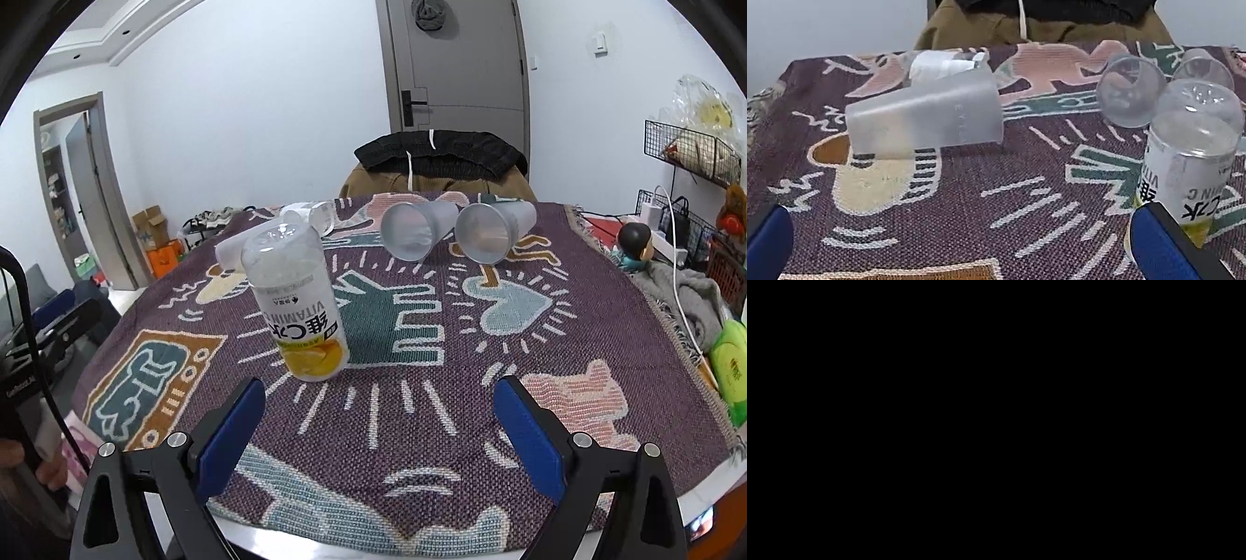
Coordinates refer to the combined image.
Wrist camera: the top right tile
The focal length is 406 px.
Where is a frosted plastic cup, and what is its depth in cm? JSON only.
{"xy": [924, 115], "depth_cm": 39.7}
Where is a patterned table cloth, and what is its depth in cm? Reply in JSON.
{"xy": [930, 248], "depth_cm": 28.5}
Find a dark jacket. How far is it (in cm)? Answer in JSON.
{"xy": [1048, 2], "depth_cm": 85.6}
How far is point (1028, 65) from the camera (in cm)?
62.4
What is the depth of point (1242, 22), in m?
1.03
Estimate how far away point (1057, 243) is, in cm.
28.5
